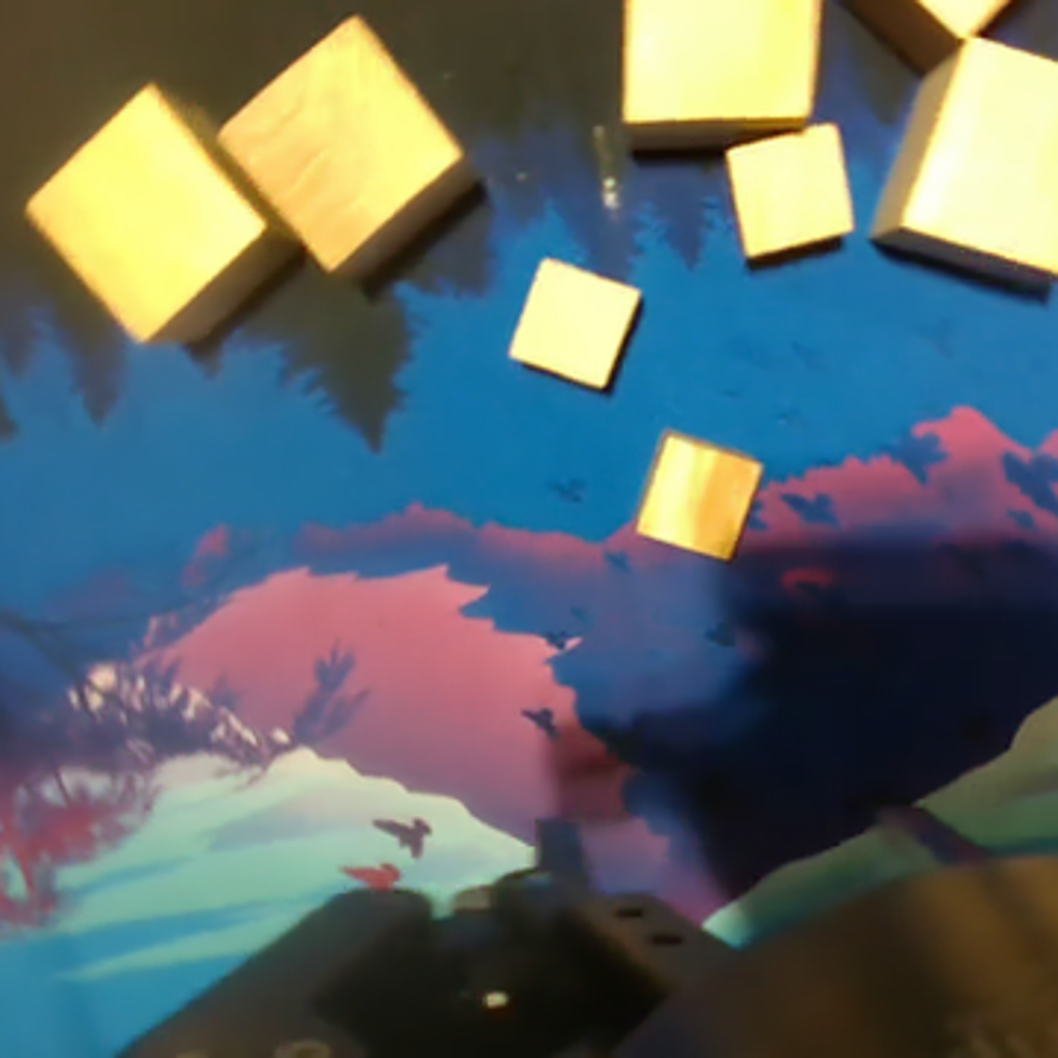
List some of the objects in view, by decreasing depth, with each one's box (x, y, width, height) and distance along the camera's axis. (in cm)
wooden cube: [638, 432, 123, 129], 38.8 cm
wooden cube: [511, 259, 130, 132], 38.3 cm
wooden cube: [726, 123, 129, 139], 37.2 cm
wooden cube: [26, 85, 262, 256], 37.2 cm
wooden cube: [220, 18, 256, 261], 36.2 cm
wooden cube: [623, 0, 200, 150], 35.2 cm

